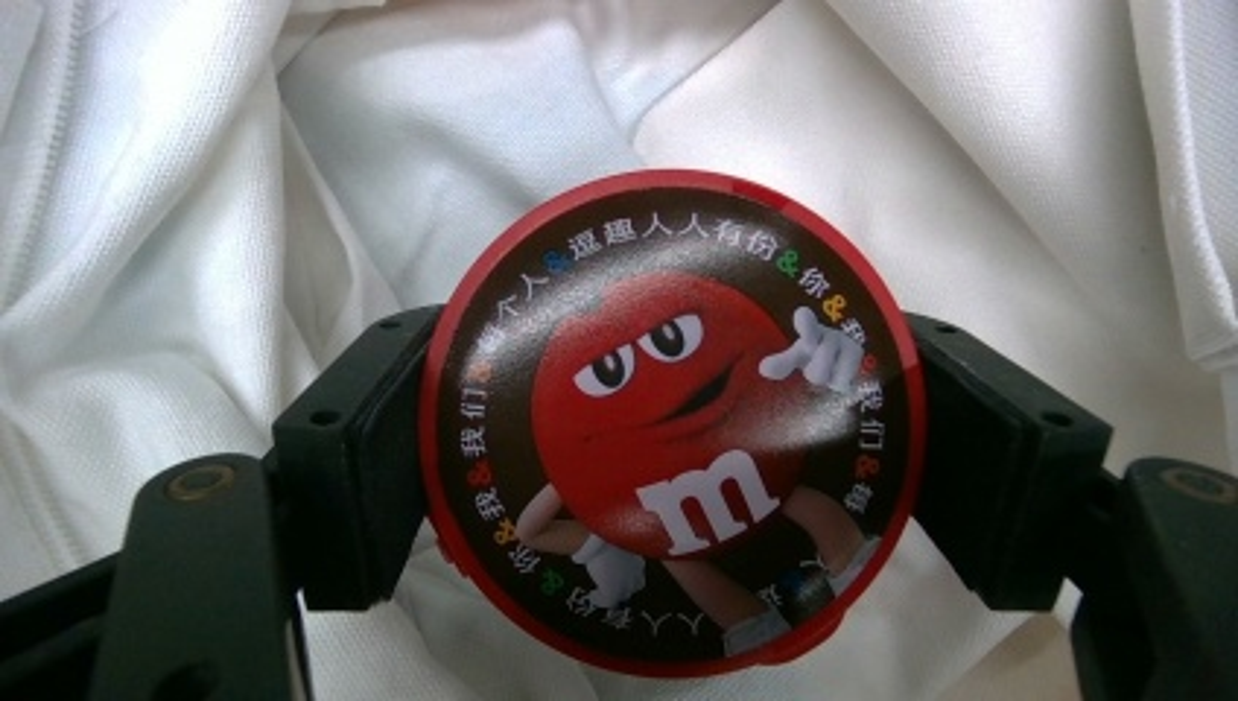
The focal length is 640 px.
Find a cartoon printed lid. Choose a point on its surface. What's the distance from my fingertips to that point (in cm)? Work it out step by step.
Where the fingertips would meet: at (675, 362), depth ≈ 11.2 cm
Cartoon printed lid: at (673, 392), depth ≈ 6.8 cm
Ahead = object depth - fingertip depth = 6.8 - 11.2 = -4.4 cm
Right of the fingertips ≈ -0.4 cm
Down from the fingertips ≈ 0.3 cm
Distance = √(ahead² + right² + down²) = √((-4.4)² + (-0.4)² + 0.3²) = 4.4 cm
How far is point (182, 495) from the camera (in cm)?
6.4
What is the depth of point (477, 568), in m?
0.07
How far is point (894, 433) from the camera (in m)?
0.07
